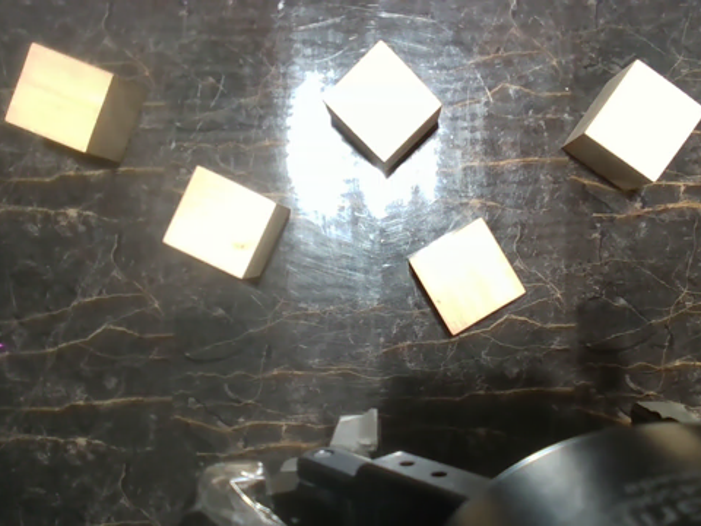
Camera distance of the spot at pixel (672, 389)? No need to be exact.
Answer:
Approx. 42 cm
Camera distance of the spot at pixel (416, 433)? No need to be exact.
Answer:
Approx. 42 cm
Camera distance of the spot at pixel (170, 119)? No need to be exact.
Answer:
Approx. 43 cm
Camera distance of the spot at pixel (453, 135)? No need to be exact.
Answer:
Approx. 42 cm
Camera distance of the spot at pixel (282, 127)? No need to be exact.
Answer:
Approx. 43 cm
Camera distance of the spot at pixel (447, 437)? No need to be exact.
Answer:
Approx. 42 cm
